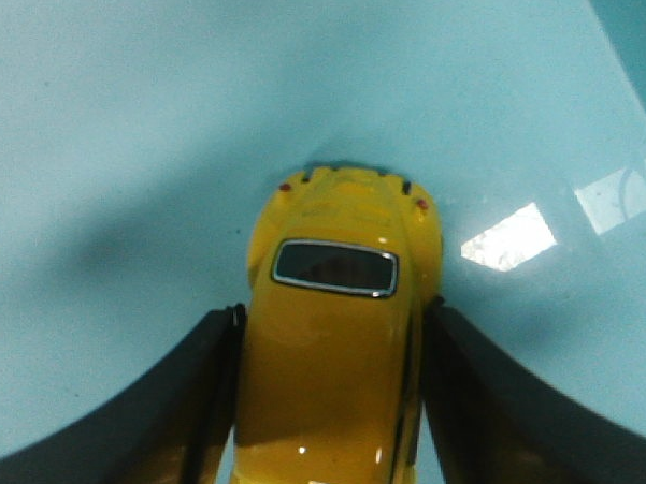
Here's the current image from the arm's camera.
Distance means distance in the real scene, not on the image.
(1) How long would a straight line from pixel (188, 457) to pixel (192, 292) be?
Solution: 0.065 m
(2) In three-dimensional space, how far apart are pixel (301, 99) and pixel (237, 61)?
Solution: 0.020 m
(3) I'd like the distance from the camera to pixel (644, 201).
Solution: 0.136 m
